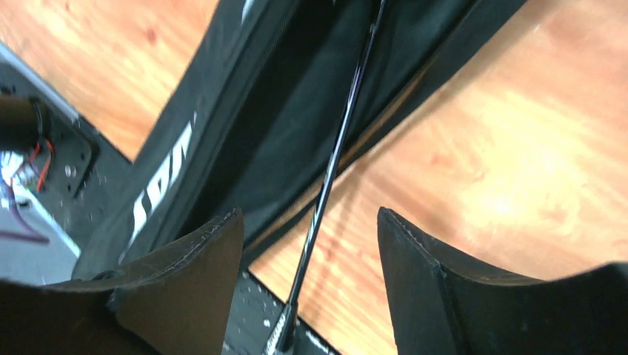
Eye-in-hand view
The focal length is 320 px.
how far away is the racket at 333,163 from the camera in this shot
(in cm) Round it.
It's about 21 cm away.
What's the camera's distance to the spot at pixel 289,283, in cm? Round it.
The depth is 25 cm.
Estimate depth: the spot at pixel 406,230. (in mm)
I'd estimate 107 mm.
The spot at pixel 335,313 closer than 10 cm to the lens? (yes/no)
No.
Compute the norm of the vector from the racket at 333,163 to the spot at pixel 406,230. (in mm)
The distance is about 107 mm.
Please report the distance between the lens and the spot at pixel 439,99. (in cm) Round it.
I'd estimate 21 cm.
